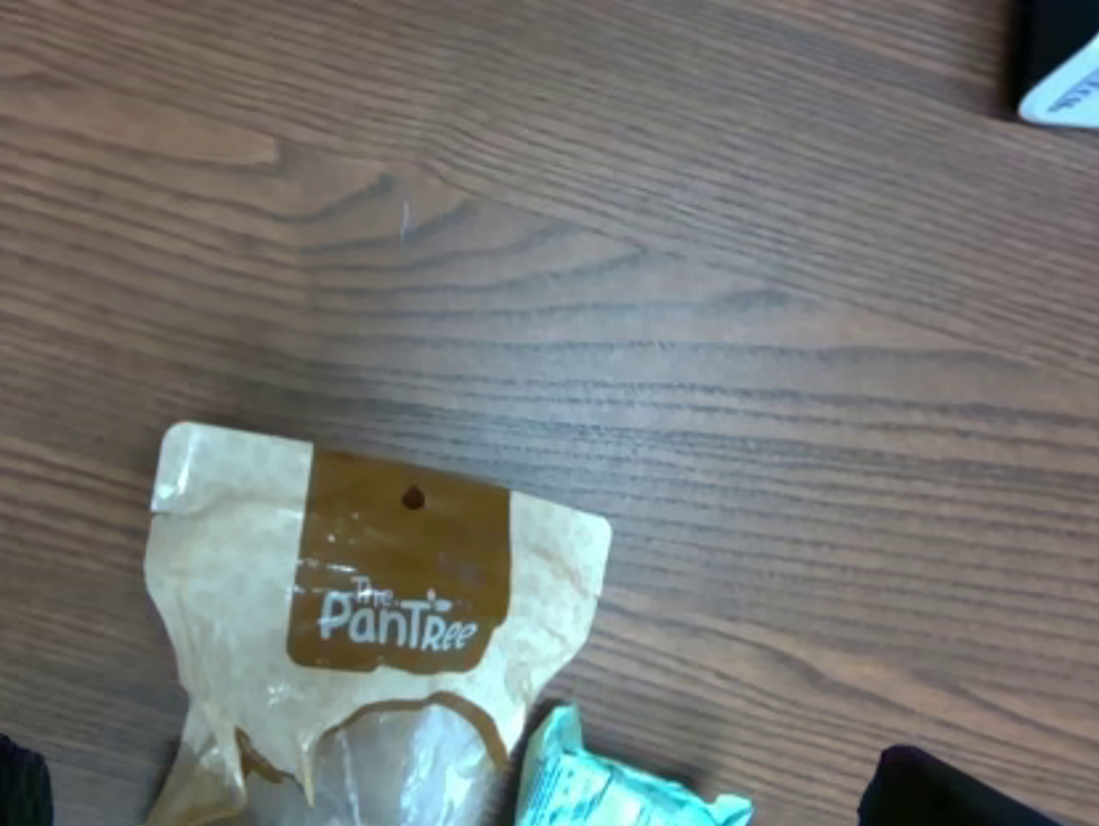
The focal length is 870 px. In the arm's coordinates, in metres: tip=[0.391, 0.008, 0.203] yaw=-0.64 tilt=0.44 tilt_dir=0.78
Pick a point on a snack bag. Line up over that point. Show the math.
Snack bag: pixel (375, 588)
Spot straight below the gripper: (401, 585)
Offset right in the image ≈ -0.007 m
Offset up in the image ≈ 0.000 m
Image right, in the arm's axes = (cos(yaw), sin(yaw)) = (cos(-0.64), sin(-0.64)) = (0.802, -0.597)
Image up, in the arm's axes = (-sin(yaw), cos(yaw)) = (0.597, 0.802)
Move = offset right * image right + offset up * image up = -0.007 * (0.802, -0.597) + 0.000 * (0.597, 0.802) = (-0.006, 0.004) m
New position = tip + move = (0.391, 0.008) + (-0.006, 0.004) = (0.385, 0.012) m
Length of the move = sqrt((-0.006)^2 + 0.004^2) = 0.007 m
Lined up to begin with (within 0.02 m)? 0.007 < 0.02, so yes
